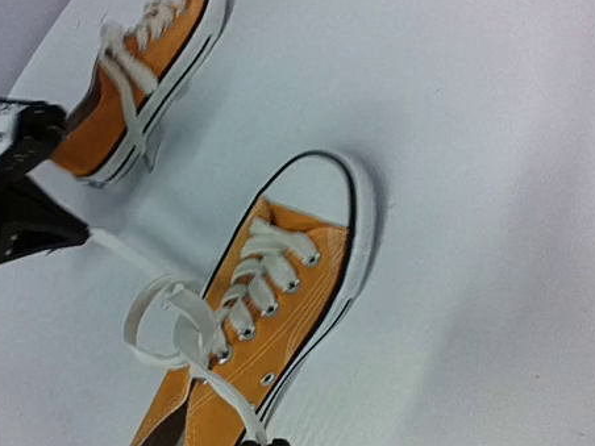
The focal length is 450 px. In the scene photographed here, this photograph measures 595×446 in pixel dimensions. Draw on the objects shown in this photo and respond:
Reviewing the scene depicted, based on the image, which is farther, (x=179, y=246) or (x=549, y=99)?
(x=179, y=246)

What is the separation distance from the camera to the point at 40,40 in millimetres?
622

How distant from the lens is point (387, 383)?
0.798 ft

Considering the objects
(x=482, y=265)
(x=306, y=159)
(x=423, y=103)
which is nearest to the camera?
(x=482, y=265)

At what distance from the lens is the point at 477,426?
0.705ft

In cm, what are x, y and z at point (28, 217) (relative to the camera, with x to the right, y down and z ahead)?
(-18.6, -0.4, 27.7)

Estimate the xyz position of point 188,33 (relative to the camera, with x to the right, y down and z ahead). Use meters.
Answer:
(-0.097, -0.173, 0.380)

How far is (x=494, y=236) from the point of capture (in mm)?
248

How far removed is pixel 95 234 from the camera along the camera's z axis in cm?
38.1

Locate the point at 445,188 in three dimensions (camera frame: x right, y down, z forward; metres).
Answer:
(0.092, -0.021, 0.270)

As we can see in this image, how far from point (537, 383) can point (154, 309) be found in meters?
0.262

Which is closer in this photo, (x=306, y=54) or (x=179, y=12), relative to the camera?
(x=306, y=54)

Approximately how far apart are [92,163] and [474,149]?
30.4cm

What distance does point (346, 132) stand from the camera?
31.3cm

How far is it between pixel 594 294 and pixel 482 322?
0.067m

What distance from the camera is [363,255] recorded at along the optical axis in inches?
10.05

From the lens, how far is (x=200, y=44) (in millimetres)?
391

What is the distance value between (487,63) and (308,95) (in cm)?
13.6

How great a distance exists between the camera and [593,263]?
219 millimetres

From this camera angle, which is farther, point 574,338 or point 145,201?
point 145,201

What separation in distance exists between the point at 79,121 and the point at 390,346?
309 mm

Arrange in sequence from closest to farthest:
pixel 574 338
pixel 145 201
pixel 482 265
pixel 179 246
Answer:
pixel 574 338 → pixel 482 265 → pixel 179 246 → pixel 145 201

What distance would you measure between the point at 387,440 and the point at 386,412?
0.053ft
